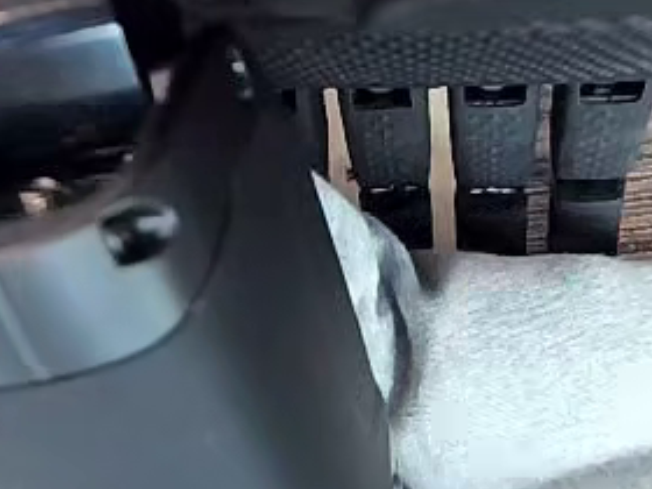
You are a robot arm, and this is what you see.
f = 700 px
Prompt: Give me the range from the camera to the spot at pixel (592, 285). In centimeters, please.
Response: Somewhere near 10.3 centimeters.

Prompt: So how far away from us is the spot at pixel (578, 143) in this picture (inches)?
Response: 4.1 inches.

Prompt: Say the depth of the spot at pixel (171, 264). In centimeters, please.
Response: I'd estimate 4.8 centimeters.

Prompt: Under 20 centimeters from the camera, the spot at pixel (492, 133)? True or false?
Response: True

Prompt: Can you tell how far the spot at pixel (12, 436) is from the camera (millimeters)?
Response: It's roughly 54 millimeters from the lens.

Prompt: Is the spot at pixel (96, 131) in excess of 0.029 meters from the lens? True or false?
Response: True

